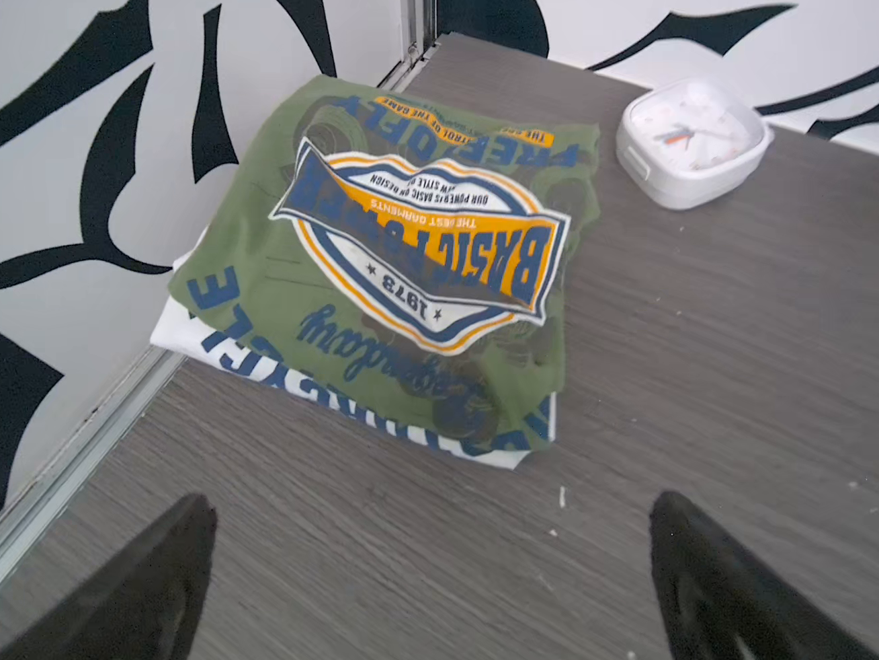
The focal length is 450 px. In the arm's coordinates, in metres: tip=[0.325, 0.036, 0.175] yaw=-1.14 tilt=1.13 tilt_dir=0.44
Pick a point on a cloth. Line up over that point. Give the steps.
Cloth: at (377, 264)
Where the gripper would land: (417, 600)
Error right in the image: about -0.023 m
Error up in the image: about 0.155 m
Image right, in the arm's axes = (cos(yaw), sin(yaw)) = (cos(-1.14), sin(-1.14)) = (0.418, -0.909)
Image up, in the arm's axes = (-sin(yaw), cos(yaw)) = (0.909, 0.418)
Move = error right * image right + error up * image up = -0.023 * (0.418, -0.909) + 0.155 * (0.909, 0.418) = (0.131, 0.086) m
New position = tip + move = (0.325, 0.036) + (0.131, 0.086) = (0.456, 0.122) m
Length of the move = sqrt(0.131^2 + 0.086^2) = 0.157 m
Lined up before the move (within 0.02 m)? 0.157 >= 0.02, so no
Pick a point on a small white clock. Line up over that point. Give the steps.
Small white clock: at (695, 140)
Where the gripper would land: (417, 600)
Error right in the image: about 0.221 m
Error up in the image: about 0.276 m
Image right, in the arm's axes = (cos(yaw), sin(yaw)) = (cos(-1.14), sin(-1.14)) = (0.418, -0.909)
Image up, in the arm's axes = (-sin(yaw), cos(yaw)) = (0.909, 0.418)
Move = error right * image right + error up * image up = 0.221 * (0.418, -0.909) + 0.276 * (0.909, 0.418) = (0.343, -0.086) m
New position = tip + move = (0.325, 0.036) + (0.343, -0.086) = (0.668, -0.050) m
Length of the move = sqrt(0.343^2 + (-0.086)^2) = 0.354 m
Lined up before the move (within 0.02 m)? 0.354 >= 0.02, so no
